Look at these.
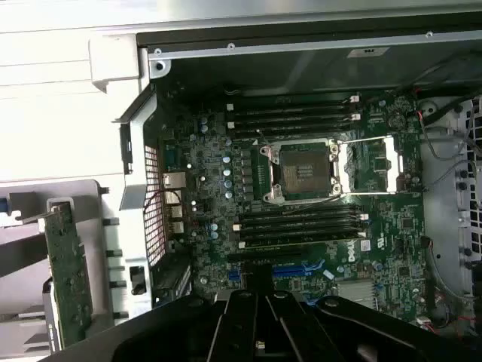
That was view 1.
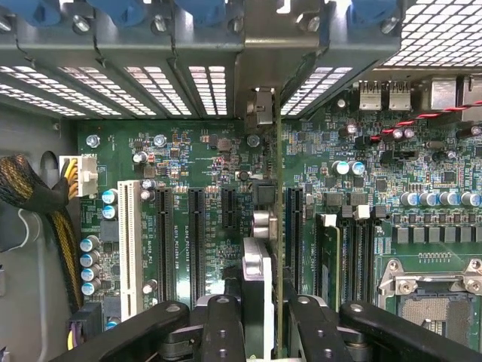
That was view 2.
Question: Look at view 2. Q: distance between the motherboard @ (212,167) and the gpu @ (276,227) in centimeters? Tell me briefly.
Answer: Best guess: 7.6 centimetres.

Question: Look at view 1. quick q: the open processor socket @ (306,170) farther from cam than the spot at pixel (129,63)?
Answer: yes

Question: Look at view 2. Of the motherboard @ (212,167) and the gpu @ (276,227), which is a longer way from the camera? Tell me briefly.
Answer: The motherboard, it's more distant.

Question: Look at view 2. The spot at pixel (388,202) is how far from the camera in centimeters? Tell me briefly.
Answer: The depth is 19.3 centimetres.

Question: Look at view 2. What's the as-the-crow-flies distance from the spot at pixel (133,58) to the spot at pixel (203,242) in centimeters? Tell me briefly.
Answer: I'd say 12.8 centimetres.

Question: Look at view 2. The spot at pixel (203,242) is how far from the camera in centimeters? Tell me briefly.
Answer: It's 18.9 centimetres away.

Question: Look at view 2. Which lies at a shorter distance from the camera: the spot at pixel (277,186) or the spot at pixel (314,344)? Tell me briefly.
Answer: The nearer one is the spot at pixel (314,344).

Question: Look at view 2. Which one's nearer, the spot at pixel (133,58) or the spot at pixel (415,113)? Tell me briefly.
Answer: The spot at pixel (133,58) sits closer.

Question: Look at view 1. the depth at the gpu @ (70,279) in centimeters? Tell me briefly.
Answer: 31.0 centimetres, roughly.

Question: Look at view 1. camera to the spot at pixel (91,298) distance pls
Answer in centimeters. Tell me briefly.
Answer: Estimated at 35.1 centimetres.

